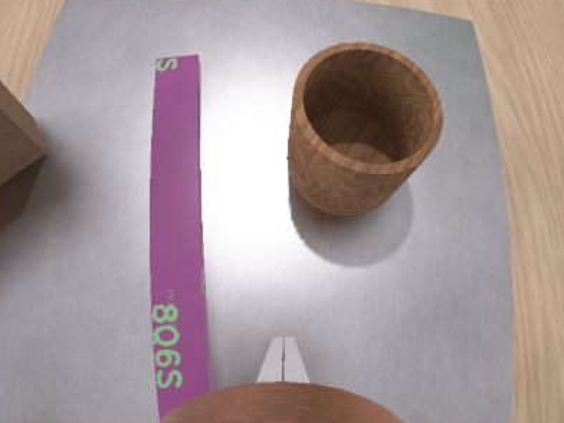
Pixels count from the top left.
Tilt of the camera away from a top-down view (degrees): 17
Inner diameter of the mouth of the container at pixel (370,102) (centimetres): 6.1
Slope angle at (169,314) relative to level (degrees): 0
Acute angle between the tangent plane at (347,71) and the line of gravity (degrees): 0
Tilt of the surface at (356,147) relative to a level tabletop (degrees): 0
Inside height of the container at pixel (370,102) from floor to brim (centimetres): 5.9
